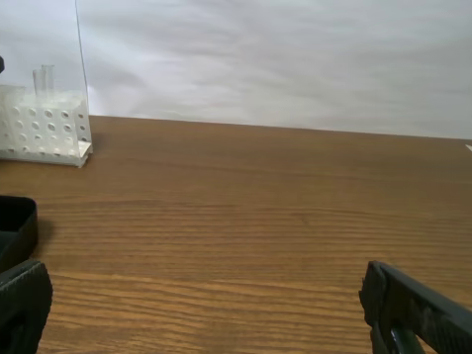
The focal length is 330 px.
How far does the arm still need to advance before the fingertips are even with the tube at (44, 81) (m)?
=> 0.376
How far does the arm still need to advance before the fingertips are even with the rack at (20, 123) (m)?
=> 0.347
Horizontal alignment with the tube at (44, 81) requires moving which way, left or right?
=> left
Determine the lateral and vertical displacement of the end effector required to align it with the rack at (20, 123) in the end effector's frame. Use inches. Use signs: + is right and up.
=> (-10.2, -2.6)
